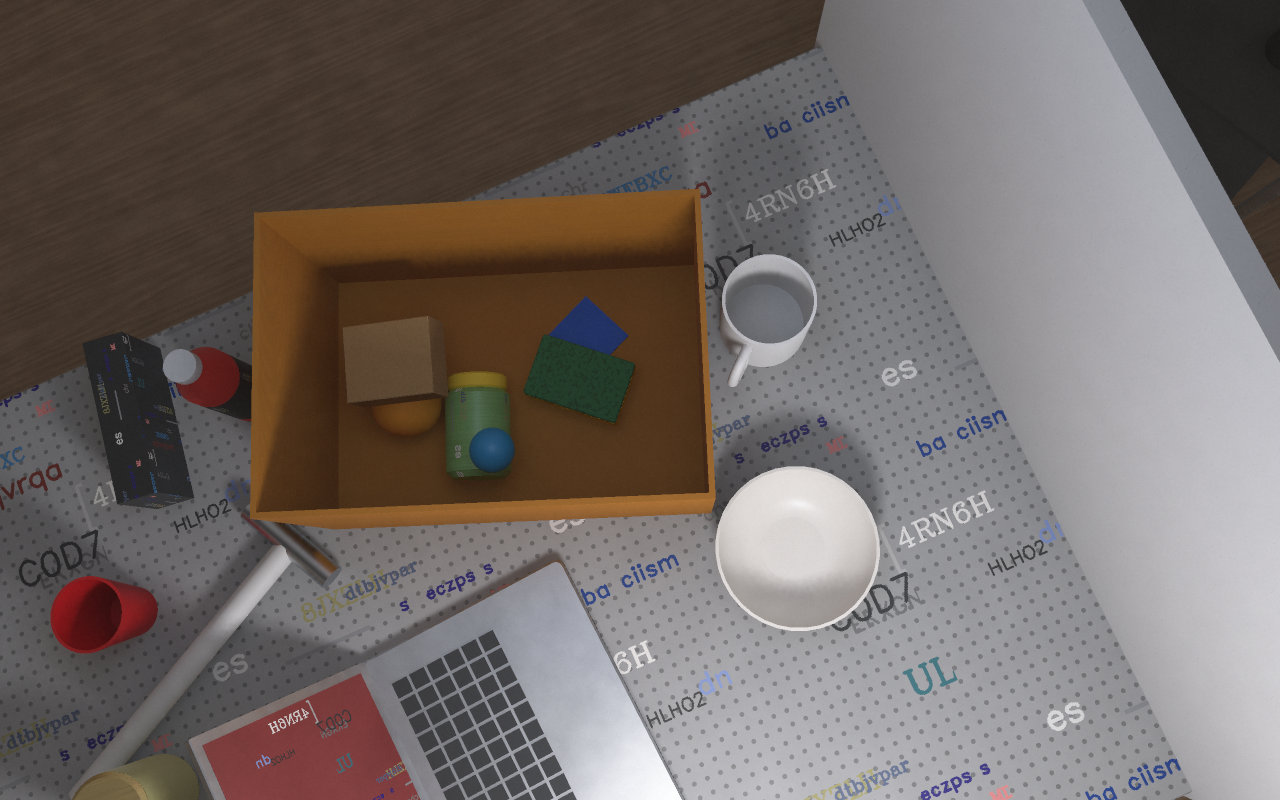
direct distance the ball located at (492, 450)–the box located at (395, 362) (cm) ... 12.2
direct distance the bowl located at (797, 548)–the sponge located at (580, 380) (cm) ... 27.0
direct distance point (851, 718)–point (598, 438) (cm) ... 36.7
